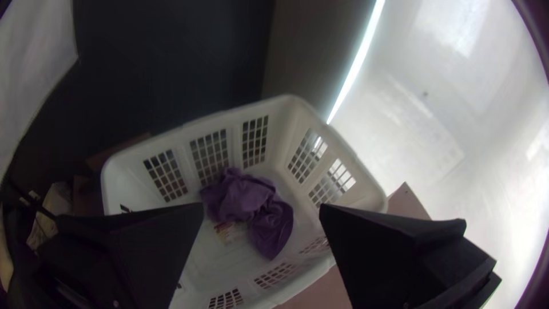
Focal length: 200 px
Which would the camera see as farther away: the spot at 285,149 or the spot at 250,251? Answer in a sentence.
Seen from the camera, of the spot at 285,149 and the spot at 250,251 the further one is the spot at 285,149.
How far does the camera sit from the spot at 325,193? Answer in a sentence.
From the lens, the spot at 325,193 is about 21.5in away.
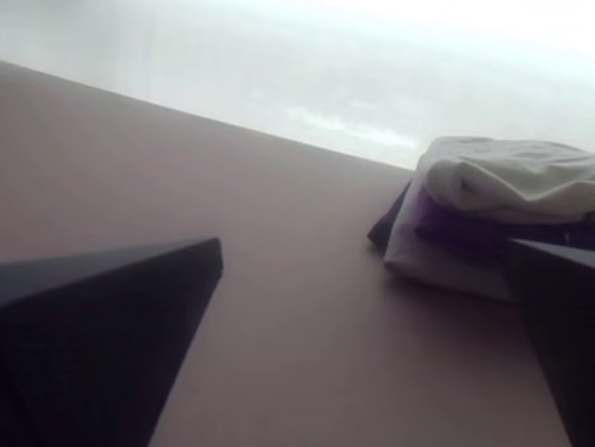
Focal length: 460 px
Which would the camera see as farther away: the spot at 440,67 or the spot at 60,209? Answer in a sentence.
Seen from the camera, of the spot at 440,67 and the spot at 60,209 the further one is the spot at 440,67.
How far does the camera sit from the spot at 582,222? Answer in a sentence.
From the lens, the spot at 582,222 is about 11.2in away.
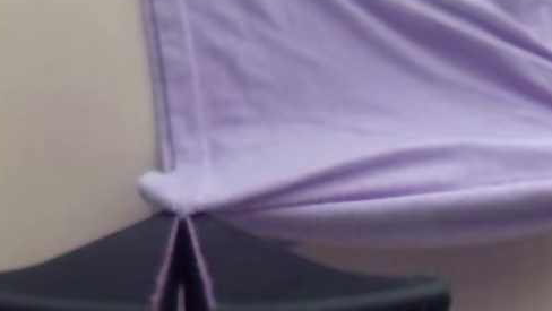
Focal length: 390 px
Which would the camera see as farther away: the spot at 398,122 or the spot at 51,101? Answer in a sentence.
Seen from the camera, of the spot at 398,122 and the spot at 51,101 the further one is the spot at 398,122.
How far does the camera sit from the spot at 316,60? Answer in a sentence.
From the lens, the spot at 316,60 is about 10.6in away.
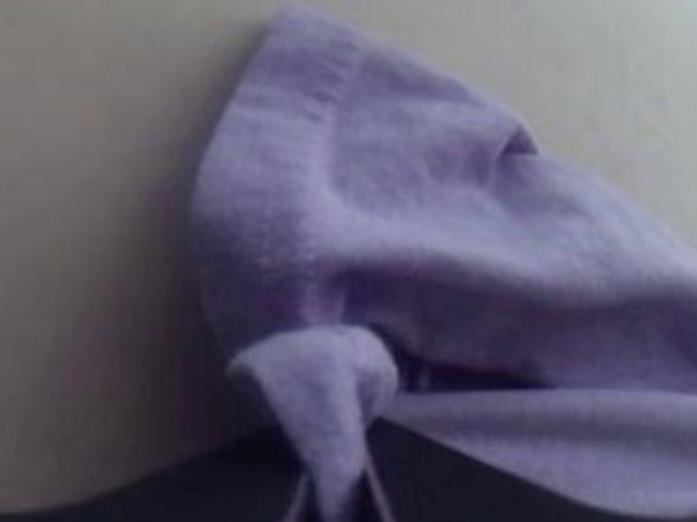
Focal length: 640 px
How far does the camera sit from the spot at 346,227? Answer in a sentence.
From the lens, the spot at 346,227 is about 4.7in away.
